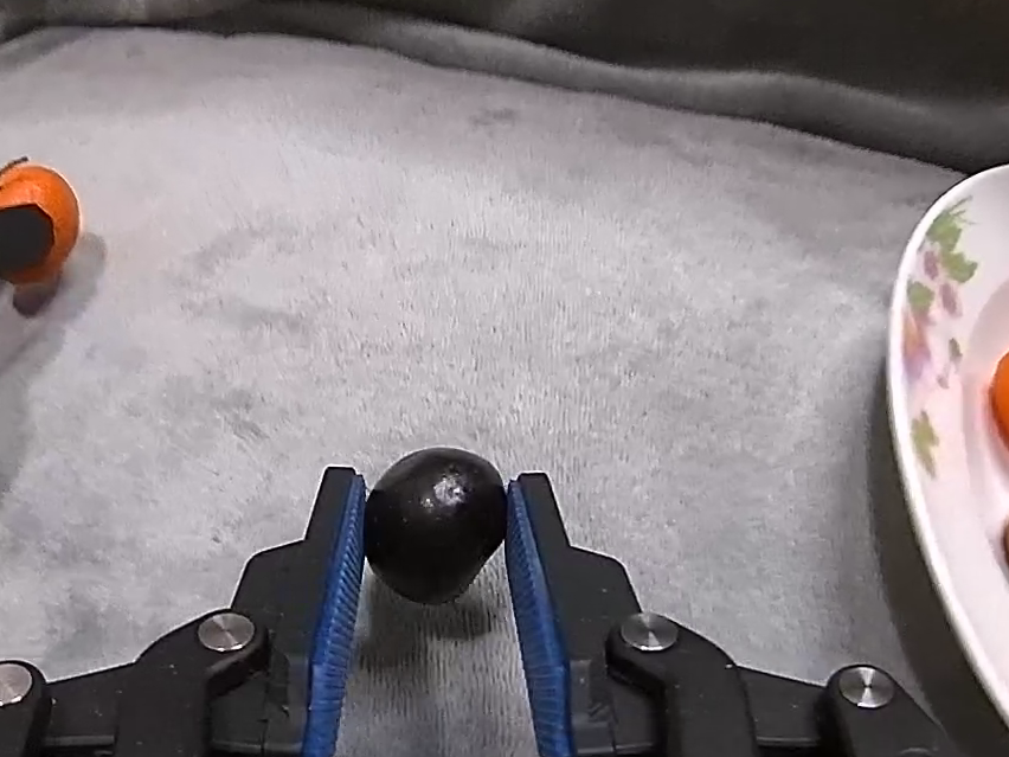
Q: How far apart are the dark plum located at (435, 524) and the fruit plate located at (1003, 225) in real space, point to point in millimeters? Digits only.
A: 161
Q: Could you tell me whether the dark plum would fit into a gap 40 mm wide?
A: yes
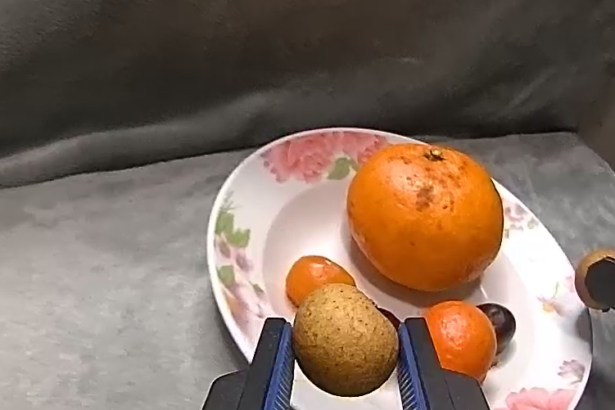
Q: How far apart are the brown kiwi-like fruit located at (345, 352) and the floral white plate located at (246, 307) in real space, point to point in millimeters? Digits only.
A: 74
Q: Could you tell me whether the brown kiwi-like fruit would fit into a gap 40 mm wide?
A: yes
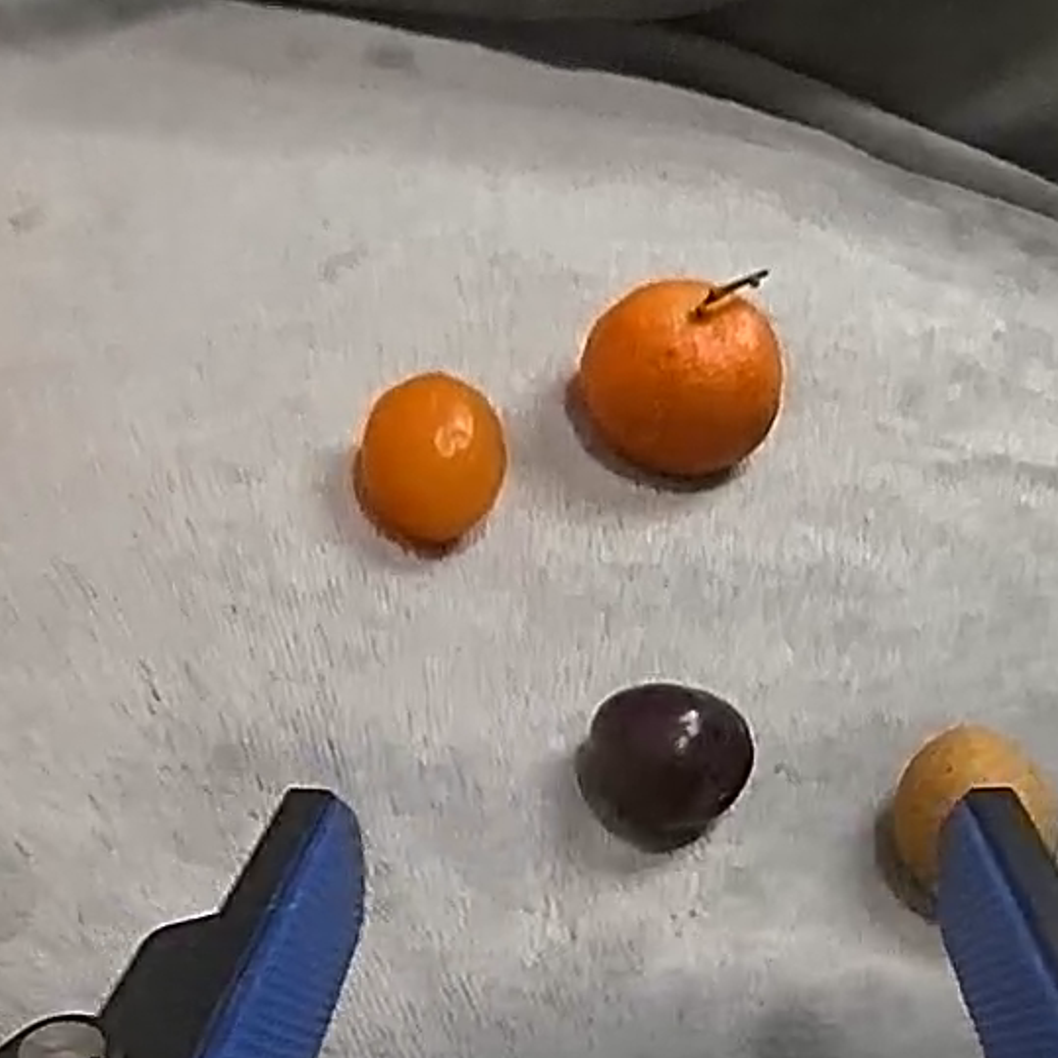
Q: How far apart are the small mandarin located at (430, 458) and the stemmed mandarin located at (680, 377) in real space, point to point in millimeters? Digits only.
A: 48
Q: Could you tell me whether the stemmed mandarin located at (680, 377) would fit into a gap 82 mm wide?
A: yes
